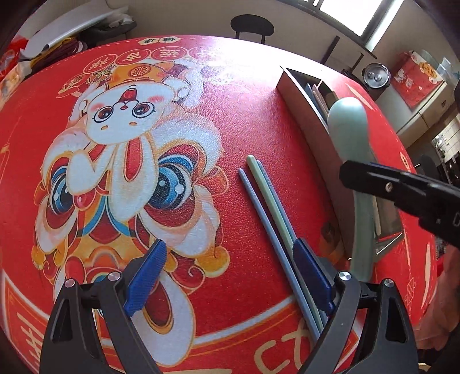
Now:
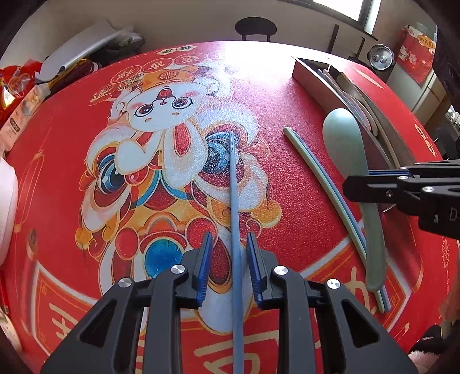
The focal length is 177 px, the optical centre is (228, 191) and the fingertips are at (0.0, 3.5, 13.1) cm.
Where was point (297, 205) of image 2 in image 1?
[249, 254]
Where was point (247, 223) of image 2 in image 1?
[190, 270]
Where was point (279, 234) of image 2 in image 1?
[224, 284]
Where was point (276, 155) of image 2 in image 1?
[234, 191]
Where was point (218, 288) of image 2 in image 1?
[157, 328]
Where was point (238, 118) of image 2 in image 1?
[200, 137]
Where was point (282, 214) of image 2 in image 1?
[230, 263]
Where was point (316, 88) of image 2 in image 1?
[299, 107]
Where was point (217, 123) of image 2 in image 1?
[175, 142]
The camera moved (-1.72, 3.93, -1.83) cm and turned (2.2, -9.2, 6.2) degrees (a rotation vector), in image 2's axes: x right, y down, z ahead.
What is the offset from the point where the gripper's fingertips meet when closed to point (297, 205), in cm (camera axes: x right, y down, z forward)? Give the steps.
Same point in image 1: (249, 254)
Lens distortion: small
With the camera's turn undone = (249, 254) rotated by (-2.2, 9.2, -6.2) degrees = (287, 260)
Disparity in y = 260 − 205 = 55 px
Pixels from centre = 260 − 191 = 69 px
Depth = (focal length × move down − pixels from centre × move ahead) ÷ disparity = (177 × 3.93 − 69 × (-1.83)) ÷ 55 = (695.61 − (-126.27)) ÷ 55 = 821.88 ÷ 55 = 14.9 cm
Right of the camera ≈ 6.2 cm
Down from the camera ≈ 1.2 cm
Offset = (right, down, depth) − fingertips = (6.2, 1.2, 14.9) − (0.0, 3.5, 13.1) = (6.2, -2.3, 1.8) cm
Would closing now pinch that exact spot? no
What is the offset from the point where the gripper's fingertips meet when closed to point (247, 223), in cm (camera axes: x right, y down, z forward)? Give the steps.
Same point in image 1: (190, 270)
Lens distortion: too large to triangulate
Estimated depth ≈ 13.7 cm
Right of the camera = (x − centre x) × depth ÷ focal length = (247 − 228) × 13.7 ÷ 177 = 1.5 cm
Down from the camera = (y − centre y) × depth ÷ focal length = (223 − 191) × 13.7 ÷ 177 = 2.5 cm
Offset = (right, down, depth) − fingertips = (1.5, 2.5, 13.7) − (0.0, 3.5, 13.1) = (1.5, -1.0, 0.6) cm
Would closing now pinch that exact spot? maybe
